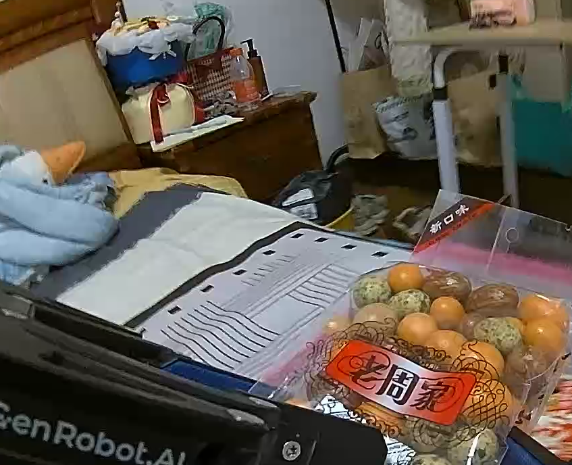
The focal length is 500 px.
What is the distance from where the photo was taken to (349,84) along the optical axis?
1.724 meters

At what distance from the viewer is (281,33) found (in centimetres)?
165.8

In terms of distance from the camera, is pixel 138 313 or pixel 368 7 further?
pixel 368 7

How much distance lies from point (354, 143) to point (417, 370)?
5.661 feet

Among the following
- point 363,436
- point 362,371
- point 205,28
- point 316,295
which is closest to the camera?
point 363,436

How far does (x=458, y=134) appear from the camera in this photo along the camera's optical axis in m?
1.433

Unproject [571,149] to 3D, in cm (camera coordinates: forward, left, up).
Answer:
(124.8, -78.5, 26.6)

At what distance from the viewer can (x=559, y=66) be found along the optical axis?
4.642 feet

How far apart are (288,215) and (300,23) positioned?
3.742 ft

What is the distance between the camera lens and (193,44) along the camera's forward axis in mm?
1330

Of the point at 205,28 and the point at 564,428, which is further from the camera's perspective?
the point at 205,28

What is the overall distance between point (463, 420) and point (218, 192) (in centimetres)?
86.4

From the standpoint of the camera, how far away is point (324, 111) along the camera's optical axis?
1.831 m

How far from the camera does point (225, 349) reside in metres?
0.498

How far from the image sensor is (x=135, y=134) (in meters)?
1.240

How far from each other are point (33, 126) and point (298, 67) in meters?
0.960

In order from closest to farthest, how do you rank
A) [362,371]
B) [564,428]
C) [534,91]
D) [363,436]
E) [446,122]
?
1. [363,436]
2. [362,371]
3. [564,428]
4. [446,122]
5. [534,91]

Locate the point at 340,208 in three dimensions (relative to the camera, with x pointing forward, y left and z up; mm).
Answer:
(1205, -129, 58)

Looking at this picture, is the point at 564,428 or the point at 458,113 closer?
the point at 564,428

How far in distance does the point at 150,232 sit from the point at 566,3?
1.404 m

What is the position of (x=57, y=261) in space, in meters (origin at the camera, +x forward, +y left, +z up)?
(0.828, 0.407, -0.035)

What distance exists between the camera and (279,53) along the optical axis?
5.479 ft

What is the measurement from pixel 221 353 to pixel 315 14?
154.6 centimetres
